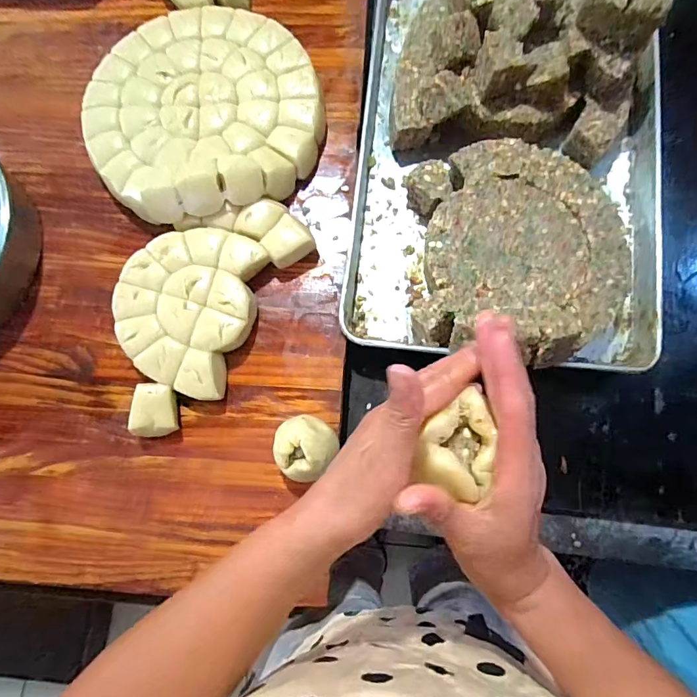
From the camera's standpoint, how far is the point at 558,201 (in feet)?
1.920

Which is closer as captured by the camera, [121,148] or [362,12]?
[121,148]

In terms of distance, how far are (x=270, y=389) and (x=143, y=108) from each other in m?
0.421

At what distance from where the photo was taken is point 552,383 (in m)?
0.596

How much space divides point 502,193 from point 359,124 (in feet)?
0.731

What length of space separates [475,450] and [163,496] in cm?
42.9

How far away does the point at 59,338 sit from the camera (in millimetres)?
594

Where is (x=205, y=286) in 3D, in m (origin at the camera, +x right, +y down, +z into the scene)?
(-0.180, -0.077, 0.563)

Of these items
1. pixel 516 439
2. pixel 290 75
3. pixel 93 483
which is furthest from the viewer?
pixel 290 75

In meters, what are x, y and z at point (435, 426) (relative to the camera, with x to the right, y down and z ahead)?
(0.053, 0.047, 0.269)

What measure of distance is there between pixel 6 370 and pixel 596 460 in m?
0.791

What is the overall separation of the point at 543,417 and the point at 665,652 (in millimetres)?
431

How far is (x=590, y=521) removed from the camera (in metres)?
0.570

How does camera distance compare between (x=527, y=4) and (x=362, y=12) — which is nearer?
(x=527, y=4)

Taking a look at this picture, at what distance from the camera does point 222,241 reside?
1.889ft

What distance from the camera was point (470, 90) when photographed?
0.629 metres

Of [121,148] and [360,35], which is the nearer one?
[121,148]

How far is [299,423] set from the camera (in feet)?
1.665

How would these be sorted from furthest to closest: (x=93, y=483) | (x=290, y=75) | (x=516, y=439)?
1. (x=290, y=75)
2. (x=93, y=483)
3. (x=516, y=439)

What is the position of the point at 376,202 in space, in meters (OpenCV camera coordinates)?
(0.040, -0.210, 0.650)

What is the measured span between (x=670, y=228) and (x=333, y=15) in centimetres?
58.1

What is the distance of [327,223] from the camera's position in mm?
611

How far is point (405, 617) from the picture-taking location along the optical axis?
45.9 centimetres
